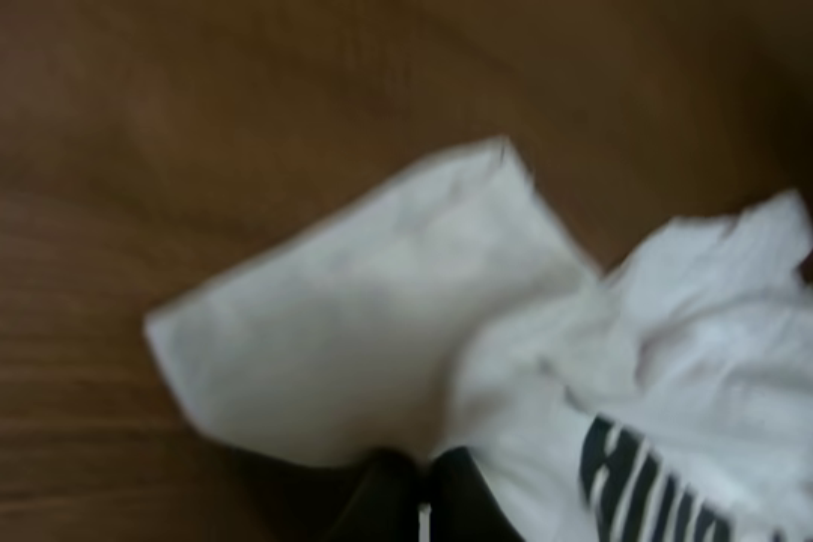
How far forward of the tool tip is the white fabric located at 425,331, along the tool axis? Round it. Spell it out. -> Three inches
